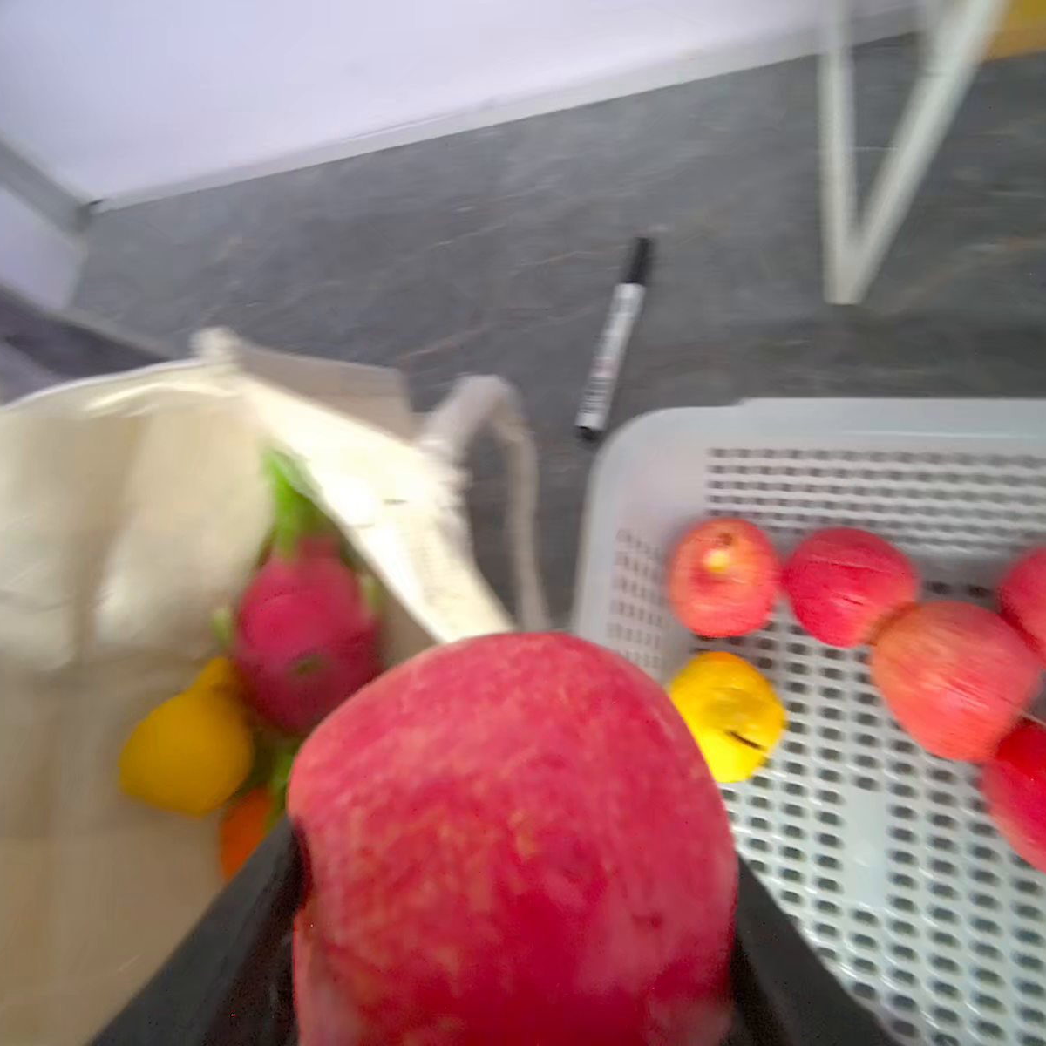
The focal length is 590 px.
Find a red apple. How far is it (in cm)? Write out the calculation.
Pixel: (512, 770)
Endpoints: (300, 839), (732, 839)
Apparent span = 732 - 300 = 432 px
Physical span ~ 5.6 cm
Depth = focal length * physical span / apparent span = 590 * 5.6 / 432 = 7.6 cm
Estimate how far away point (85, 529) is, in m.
0.313
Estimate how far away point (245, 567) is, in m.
0.399
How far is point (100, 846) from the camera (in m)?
0.317
